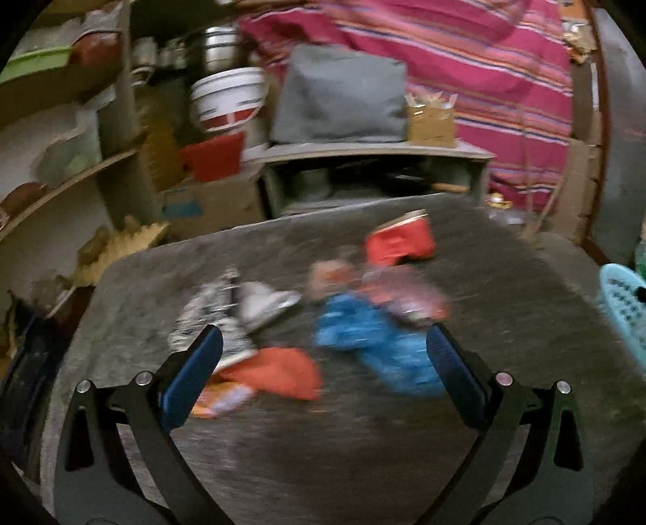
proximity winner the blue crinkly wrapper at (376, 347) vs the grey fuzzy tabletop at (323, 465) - the grey fuzzy tabletop
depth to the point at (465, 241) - 0.325 m
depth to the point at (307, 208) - 0.856 m
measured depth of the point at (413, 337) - 0.180 m
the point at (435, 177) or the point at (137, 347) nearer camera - the point at (137, 347)
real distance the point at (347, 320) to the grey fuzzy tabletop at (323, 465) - 0.115 m
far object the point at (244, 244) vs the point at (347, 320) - the point at (244, 244)
